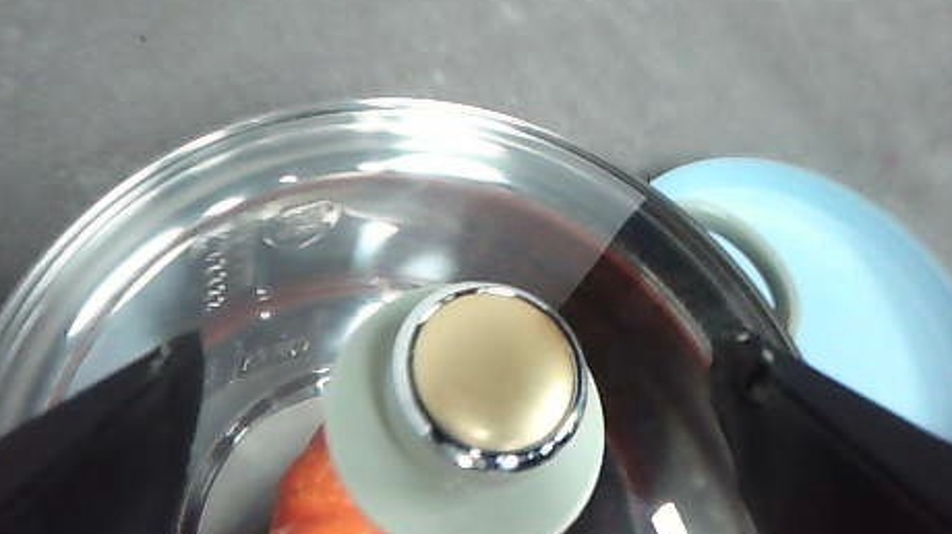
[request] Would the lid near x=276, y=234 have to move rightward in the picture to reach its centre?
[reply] yes
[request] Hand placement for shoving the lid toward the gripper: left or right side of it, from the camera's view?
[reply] left
